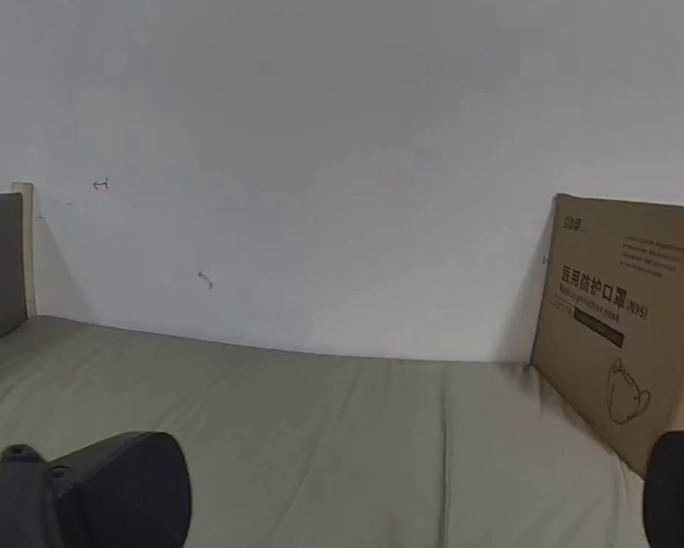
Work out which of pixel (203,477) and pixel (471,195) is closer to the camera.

Pixel (203,477).

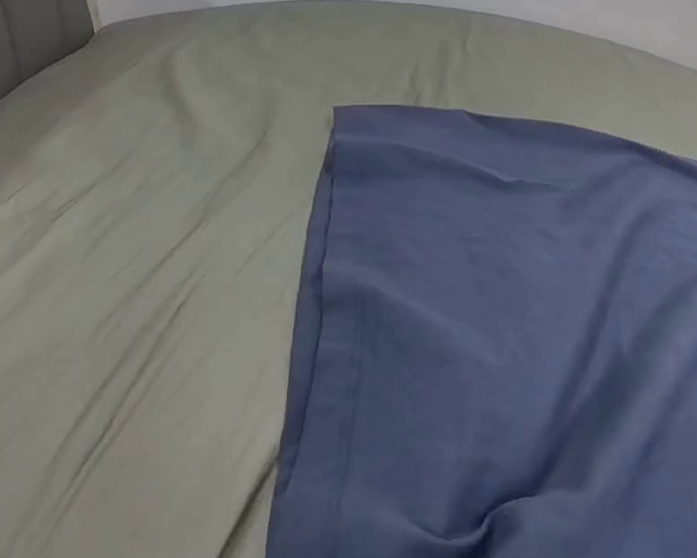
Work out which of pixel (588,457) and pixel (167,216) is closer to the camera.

Pixel (588,457).

